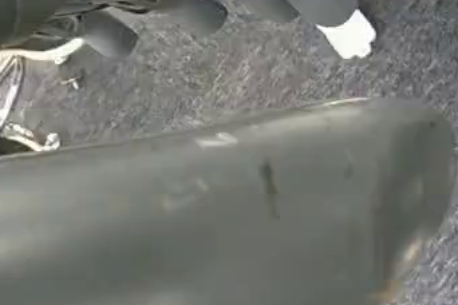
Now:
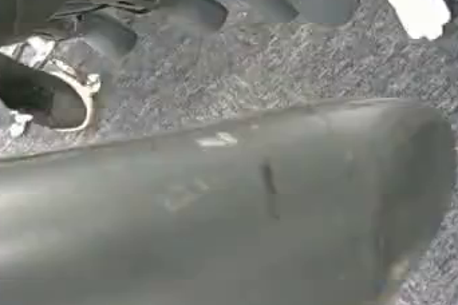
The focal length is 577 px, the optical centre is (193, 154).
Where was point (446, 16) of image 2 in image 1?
[372, 35]
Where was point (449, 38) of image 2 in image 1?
[377, 53]
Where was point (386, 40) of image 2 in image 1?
[321, 64]
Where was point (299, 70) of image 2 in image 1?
[246, 102]
